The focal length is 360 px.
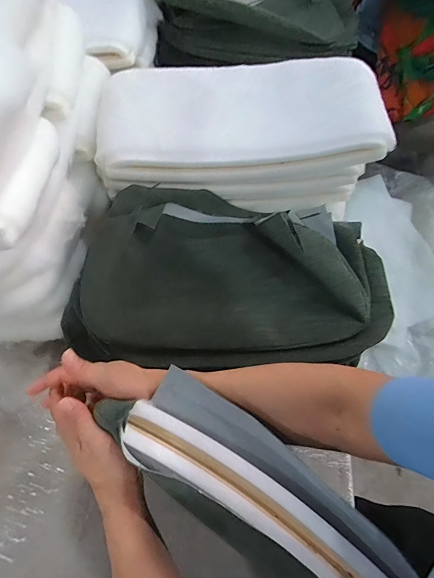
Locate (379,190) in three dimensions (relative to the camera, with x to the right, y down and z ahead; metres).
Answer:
(0.570, -0.345, 1.266)

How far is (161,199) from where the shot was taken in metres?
0.611

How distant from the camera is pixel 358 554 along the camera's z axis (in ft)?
1.162

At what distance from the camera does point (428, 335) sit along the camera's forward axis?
1.183 m

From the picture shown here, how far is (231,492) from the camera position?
37.6cm

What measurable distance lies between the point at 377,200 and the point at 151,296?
100.1 cm

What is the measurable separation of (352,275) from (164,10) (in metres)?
0.681

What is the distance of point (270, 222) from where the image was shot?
583 millimetres

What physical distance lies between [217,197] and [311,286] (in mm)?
242

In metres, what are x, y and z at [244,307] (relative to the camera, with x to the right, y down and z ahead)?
(0.043, 0.030, 0.580)

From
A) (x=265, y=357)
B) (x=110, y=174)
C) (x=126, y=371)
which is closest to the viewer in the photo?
(x=126, y=371)

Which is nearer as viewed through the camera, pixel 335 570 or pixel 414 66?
pixel 335 570

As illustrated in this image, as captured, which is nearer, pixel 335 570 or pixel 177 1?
pixel 335 570

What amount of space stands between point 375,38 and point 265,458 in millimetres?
1270

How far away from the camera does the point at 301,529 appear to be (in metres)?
0.375

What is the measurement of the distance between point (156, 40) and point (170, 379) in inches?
28.99

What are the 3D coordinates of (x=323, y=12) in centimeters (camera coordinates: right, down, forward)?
(25.4, -66.0, 85.9)

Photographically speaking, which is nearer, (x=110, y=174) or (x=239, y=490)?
(x=239, y=490)

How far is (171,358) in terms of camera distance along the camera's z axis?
540 millimetres

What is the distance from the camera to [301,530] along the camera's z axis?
37.4cm

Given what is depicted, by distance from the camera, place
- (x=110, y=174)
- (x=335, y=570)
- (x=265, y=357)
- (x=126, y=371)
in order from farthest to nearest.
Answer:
(x=110, y=174) → (x=265, y=357) → (x=126, y=371) → (x=335, y=570)

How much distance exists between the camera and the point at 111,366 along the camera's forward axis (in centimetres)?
43.9

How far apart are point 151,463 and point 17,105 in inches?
15.77
